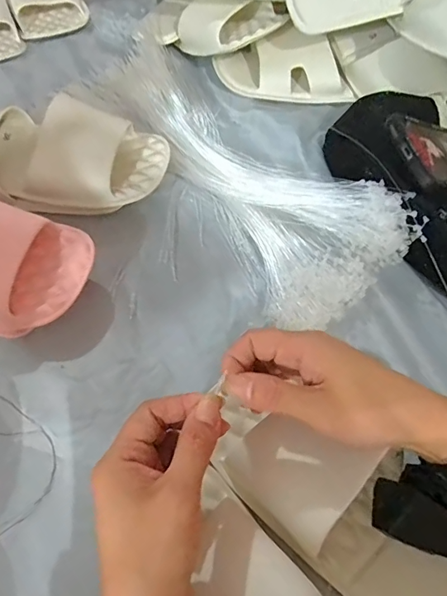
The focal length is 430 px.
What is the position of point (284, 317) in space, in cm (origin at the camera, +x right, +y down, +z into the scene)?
(4.9, 1.5, 34.4)

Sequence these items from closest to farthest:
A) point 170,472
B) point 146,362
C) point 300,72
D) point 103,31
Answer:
1. point 170,472
2. point 146,362
3. point 300,72
4. point 103,31

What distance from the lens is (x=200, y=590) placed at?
0.240 metres

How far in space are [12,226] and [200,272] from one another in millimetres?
161

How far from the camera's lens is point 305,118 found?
50.0 centimetres

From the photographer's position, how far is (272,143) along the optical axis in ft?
1.571

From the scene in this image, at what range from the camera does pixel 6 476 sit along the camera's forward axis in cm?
31.0

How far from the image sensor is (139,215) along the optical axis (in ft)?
1.402

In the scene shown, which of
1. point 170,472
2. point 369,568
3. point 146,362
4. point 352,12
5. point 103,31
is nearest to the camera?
point 170,472

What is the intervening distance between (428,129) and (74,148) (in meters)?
0.324

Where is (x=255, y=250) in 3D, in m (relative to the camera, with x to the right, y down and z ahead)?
(0.030, -0.045, 0.405)

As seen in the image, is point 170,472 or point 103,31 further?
point 103,31

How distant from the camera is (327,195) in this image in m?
0.397

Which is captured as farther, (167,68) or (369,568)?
(167,68)

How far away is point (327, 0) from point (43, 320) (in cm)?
43.3

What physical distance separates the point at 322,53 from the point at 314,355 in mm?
419

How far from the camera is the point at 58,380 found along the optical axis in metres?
0.347

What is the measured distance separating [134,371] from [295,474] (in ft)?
0.494

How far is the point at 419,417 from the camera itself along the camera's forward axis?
23.1cm

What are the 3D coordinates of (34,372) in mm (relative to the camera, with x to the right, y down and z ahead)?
(-154, 60, 351)

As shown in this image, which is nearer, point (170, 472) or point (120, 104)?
point (170, 472)

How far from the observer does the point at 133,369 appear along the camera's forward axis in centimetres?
34.9

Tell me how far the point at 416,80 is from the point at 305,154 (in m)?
0.178
